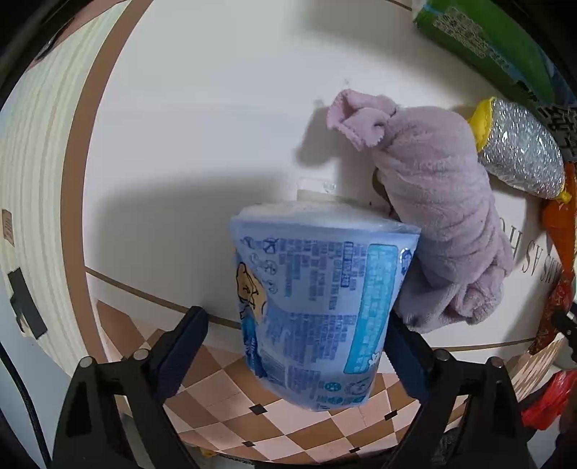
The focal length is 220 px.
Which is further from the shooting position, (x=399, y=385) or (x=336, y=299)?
(x=399, y=385)

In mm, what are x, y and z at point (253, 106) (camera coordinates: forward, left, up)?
(83, 16, 61)

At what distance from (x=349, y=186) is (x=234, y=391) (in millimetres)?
142

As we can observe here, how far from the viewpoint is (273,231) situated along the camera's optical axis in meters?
0.063

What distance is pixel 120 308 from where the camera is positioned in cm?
10.9

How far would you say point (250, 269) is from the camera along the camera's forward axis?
0.069 m

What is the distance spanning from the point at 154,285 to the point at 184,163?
0.067m

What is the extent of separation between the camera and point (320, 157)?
0.089m

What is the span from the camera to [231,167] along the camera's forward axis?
0.090m

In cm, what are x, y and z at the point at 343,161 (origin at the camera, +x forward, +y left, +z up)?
(8.9, -2.3, 3.6)

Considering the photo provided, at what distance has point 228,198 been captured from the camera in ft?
0.307

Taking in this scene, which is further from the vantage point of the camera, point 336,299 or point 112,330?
point 112,330

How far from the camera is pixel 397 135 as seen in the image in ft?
0.200

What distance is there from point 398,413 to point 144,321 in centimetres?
20.7

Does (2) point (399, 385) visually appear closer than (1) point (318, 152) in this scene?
No

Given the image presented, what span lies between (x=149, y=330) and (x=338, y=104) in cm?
15.5

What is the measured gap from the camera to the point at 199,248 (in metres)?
0.099

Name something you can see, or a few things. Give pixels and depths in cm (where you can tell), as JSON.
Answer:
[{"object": "rolled lilac fleece cloth", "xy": [443, 216], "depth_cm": 6.0}, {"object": "light-blue tissue pack", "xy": [317, 307], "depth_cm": 6.5}, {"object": "silver glitter pouch", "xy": [519, 152]}]
